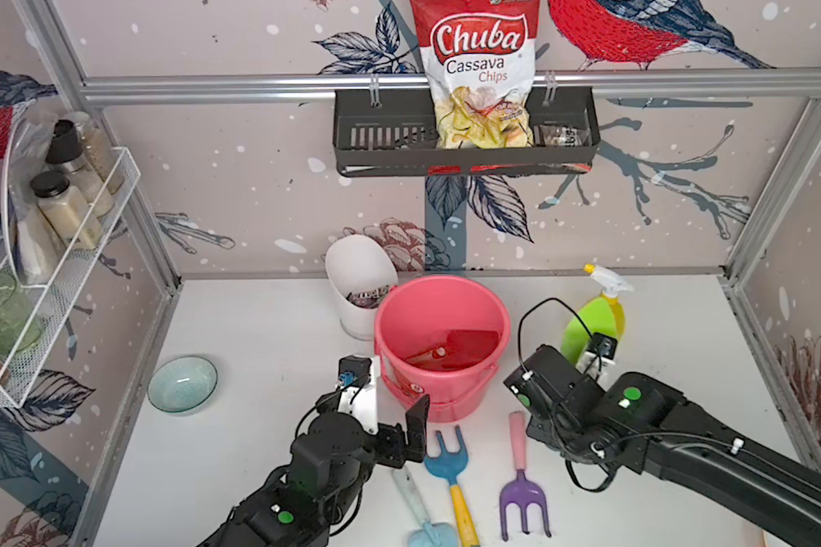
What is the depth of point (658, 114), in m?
1.042
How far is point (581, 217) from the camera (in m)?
1.211
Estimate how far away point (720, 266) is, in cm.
127.7
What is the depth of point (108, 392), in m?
1.078
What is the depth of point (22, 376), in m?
0.692
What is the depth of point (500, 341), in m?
0.903
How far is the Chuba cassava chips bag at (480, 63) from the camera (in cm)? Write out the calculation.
Opposite edges: (423, 63), (536, 63)
True span ≈ 16.1 cm
Span in pixels = 536 - 423 = 113 px
Focal length ≈ 590 px
Distance = focal length × true span / span in pixels = 590 × 16.1 / 113 = 84.1 cm
